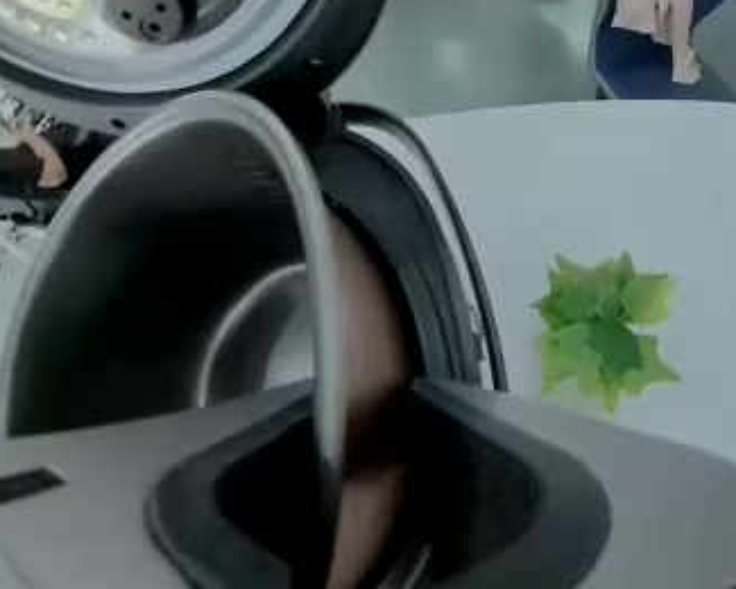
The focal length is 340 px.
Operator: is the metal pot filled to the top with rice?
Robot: no, the pot looks empty.
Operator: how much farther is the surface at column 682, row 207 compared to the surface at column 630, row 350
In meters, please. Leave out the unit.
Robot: 0.067
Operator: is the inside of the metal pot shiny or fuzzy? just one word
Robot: shiny
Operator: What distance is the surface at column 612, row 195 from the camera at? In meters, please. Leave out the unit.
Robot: 0.282
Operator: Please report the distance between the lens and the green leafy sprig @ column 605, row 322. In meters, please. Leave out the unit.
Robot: 0.194
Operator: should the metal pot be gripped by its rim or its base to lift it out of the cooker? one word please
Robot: rim
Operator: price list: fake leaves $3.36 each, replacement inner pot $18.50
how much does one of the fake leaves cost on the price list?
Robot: $3.36 each
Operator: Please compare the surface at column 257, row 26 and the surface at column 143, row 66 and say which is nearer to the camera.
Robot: surface at column 257, row 26
